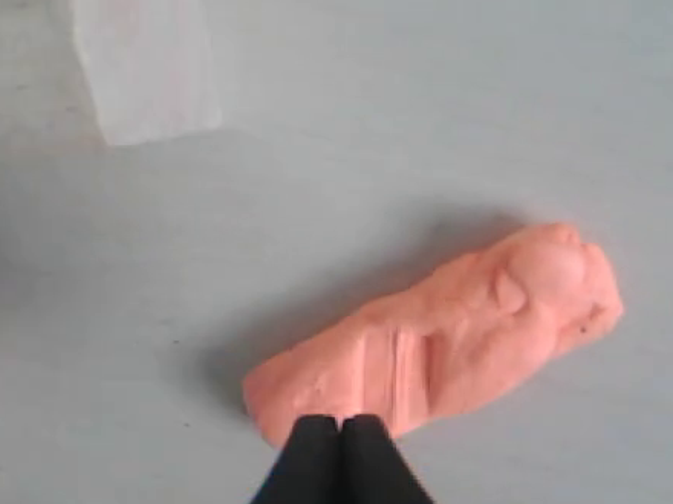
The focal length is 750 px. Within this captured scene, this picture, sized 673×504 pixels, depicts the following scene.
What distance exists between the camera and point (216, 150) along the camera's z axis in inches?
6.51

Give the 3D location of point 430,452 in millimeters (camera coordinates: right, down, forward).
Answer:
(22, 47, 177)

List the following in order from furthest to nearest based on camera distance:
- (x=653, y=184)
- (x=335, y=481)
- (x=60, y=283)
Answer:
1. (x=60, y=283)
2. (x=653, y=184)
3. (x=335, y=481)

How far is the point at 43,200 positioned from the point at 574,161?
0.118 metres

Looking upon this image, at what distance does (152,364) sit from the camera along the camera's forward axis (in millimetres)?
181

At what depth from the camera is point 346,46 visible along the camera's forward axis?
0.515ft

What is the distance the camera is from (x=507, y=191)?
0.160m

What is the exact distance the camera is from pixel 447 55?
155mm

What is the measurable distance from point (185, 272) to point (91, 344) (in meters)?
0.031

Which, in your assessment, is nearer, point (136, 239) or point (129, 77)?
point (129, 77)

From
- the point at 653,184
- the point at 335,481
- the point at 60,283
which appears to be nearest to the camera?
the point at 335,481

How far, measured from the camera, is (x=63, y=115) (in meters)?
0.108

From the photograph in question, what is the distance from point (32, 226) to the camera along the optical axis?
0.175 metres

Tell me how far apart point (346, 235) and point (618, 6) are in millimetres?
71

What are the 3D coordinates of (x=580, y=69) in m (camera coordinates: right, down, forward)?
(0.049, -0.037, 0.152)

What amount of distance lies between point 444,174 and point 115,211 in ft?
0.244

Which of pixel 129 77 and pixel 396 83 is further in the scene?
pixel 396 83

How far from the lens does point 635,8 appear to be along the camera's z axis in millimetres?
148

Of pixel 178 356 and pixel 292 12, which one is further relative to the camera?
pixel 178 356

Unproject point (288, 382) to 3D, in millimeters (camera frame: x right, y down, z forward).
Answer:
(-10, 28, 163)

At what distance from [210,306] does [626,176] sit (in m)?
0.095

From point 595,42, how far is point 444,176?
0.129 ft

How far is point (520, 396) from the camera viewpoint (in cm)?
17.1
